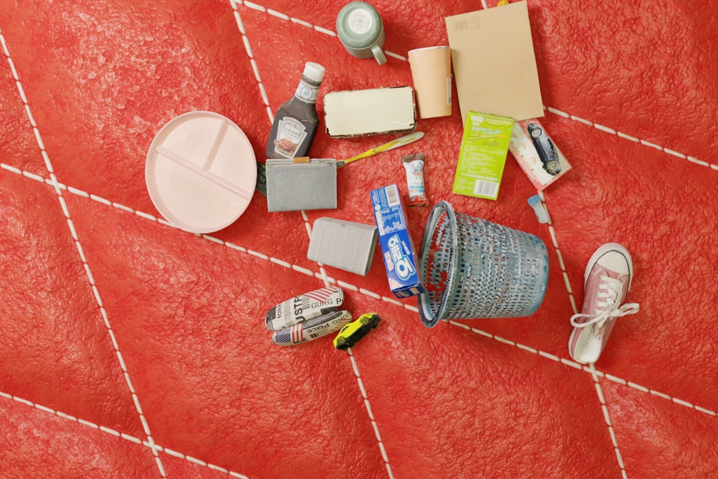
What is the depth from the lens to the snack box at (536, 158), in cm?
119.3
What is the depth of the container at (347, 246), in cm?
119.5
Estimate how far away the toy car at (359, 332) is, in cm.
123.4
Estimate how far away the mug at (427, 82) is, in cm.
116.5
